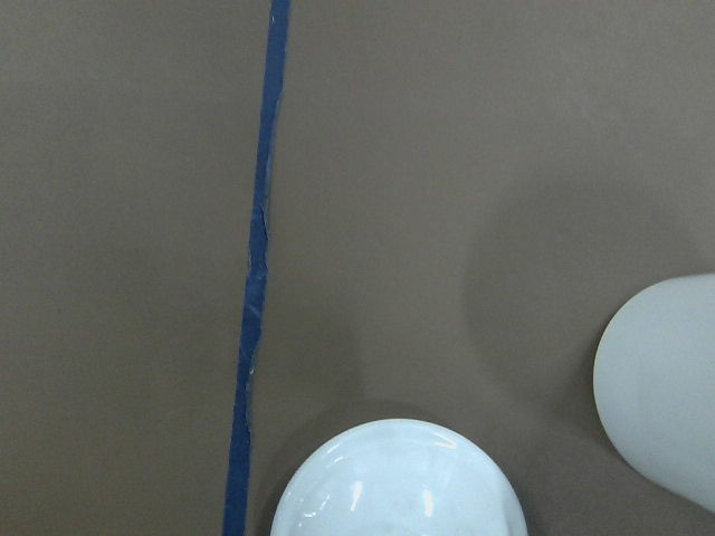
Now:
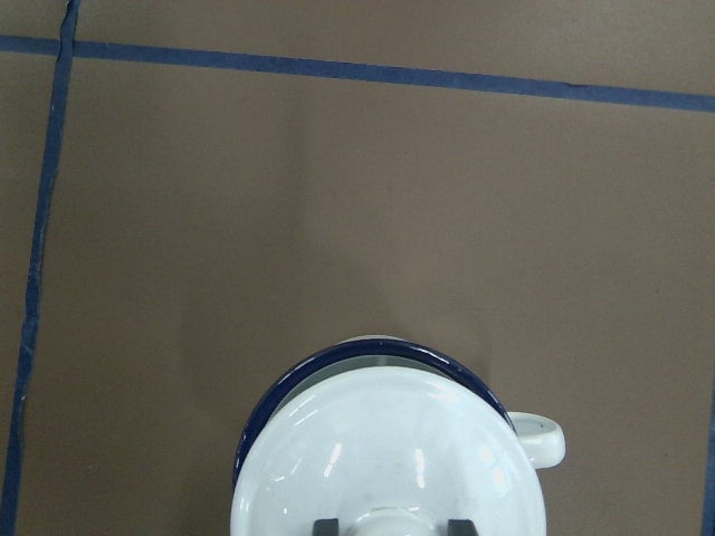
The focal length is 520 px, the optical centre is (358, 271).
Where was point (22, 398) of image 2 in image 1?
[251, 372]
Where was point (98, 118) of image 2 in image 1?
[331, 30]
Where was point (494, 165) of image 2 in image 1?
out of view
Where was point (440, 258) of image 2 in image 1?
out of view
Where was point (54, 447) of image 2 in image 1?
[293, 432]
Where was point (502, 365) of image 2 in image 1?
out of view
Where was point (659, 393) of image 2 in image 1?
out of view
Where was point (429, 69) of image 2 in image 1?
out of view
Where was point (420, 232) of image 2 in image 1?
out of view
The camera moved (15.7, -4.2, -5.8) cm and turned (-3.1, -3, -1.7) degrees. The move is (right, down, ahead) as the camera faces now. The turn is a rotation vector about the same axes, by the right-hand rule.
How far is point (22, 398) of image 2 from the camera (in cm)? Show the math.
In image 1: (251, 372)
Lens distortion: small
Corrected for the turn = (251, 372) rotated by (3.1, 3, 1.7) degrees = (277, 340)
Parallax in x = 277 - 22 = 255 px
Pixels from centre = 277 - 358 = -81 px
Depth = (focal length * move right - pixels from centre * move ahead) / parallax = (520 * 15.7 - (-81) * (-5.8)) / 255 = (8164 - 469.8) / 255 = 7694.2 / 255 = 30.2 cm
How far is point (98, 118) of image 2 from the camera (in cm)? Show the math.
In image 1: (331, 30)
Lens distortion: small
Corrected for the turn = (331, 30) rotated by (3.1, 3, 1.7) degrees = (366, -5)
Parallax in x = 366 - 98 = 268 px
Pixels from centre = 366 - 358 = 8 px
Depth = (focal length * move right - pixels from centre * move ahead) / parallax = (520 * 15.7 - 8 * (-5.8)) / 268 = (8164 - (-46.4)) / 268 = 8210.4 / 268 = 30.6 cm
